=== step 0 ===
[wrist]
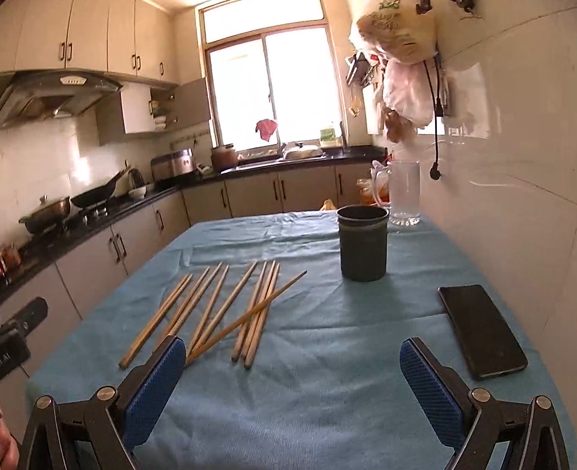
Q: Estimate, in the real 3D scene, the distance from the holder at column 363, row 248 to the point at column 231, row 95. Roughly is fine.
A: 2.2 m.
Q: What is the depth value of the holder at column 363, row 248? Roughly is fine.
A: 0.4 m.
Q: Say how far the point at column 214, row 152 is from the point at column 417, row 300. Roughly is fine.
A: 2.0 m.
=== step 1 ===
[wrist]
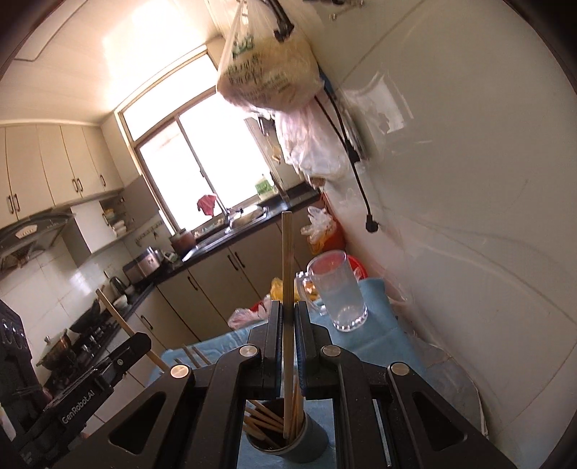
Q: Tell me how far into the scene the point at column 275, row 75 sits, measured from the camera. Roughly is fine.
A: 0.3 m.
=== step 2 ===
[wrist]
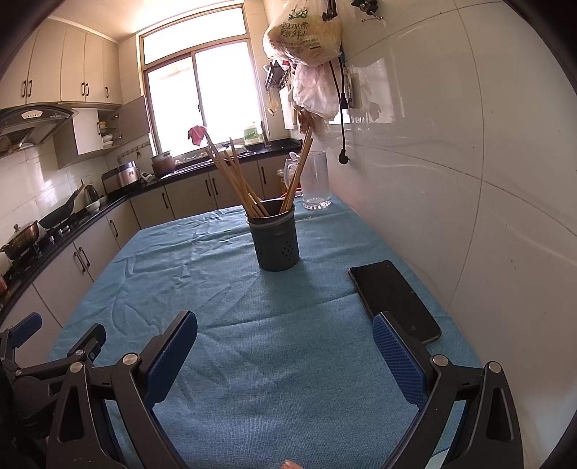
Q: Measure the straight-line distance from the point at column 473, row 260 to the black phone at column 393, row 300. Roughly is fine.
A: 0.2 m.
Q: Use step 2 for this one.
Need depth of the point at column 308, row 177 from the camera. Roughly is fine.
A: 0.6 m.
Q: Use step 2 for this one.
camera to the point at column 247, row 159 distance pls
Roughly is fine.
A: 1.5 m.
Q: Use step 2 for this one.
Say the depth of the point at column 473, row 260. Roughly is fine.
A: 0.3 m.
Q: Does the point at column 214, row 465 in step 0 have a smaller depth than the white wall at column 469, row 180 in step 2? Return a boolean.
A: True
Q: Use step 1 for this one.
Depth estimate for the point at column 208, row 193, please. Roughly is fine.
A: 1.9 m.
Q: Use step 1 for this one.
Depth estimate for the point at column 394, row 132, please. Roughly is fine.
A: 0.3 m.
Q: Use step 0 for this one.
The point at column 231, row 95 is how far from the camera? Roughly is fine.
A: 2.1 m.
